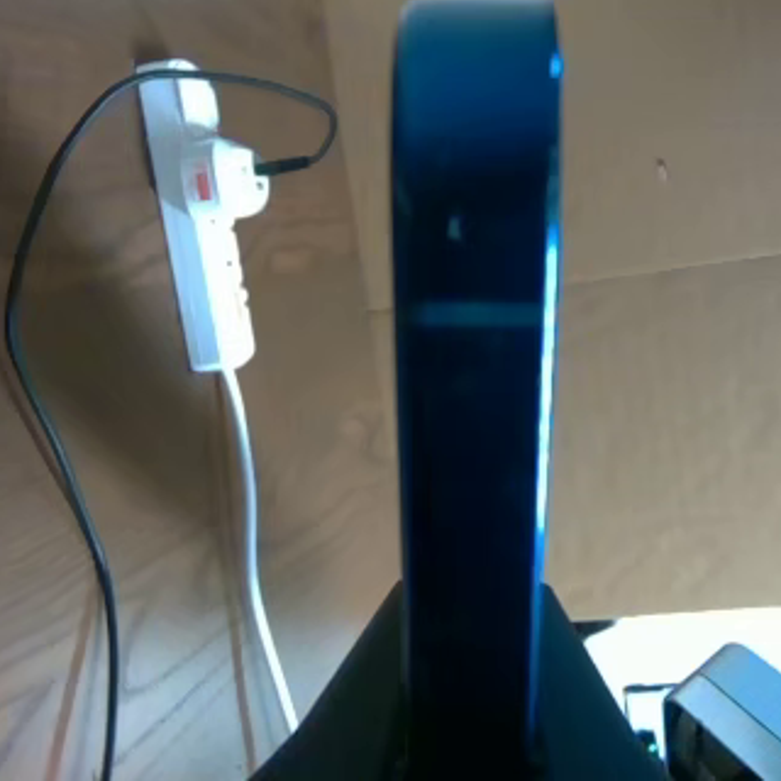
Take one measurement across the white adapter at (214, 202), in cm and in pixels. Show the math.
True size: about 19.3 cm
Edges: (192, 81), (244, 362)
Size in the image = sqrt((244 - 192)^2 + (362 - 81)^2) = 286 px
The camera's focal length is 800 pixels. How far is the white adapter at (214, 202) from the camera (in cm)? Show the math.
Depth = focal length * true size / size in the image = 800 * 19.3 / 286 = 54.0 cm
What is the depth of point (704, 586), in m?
0.95
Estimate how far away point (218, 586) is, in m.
0.54
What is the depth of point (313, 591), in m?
0.70
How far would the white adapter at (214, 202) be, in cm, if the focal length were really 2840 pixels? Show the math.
Depth = focal length * true size / size in the image = 2840 * 19.3 / 286 = 191.7 cm
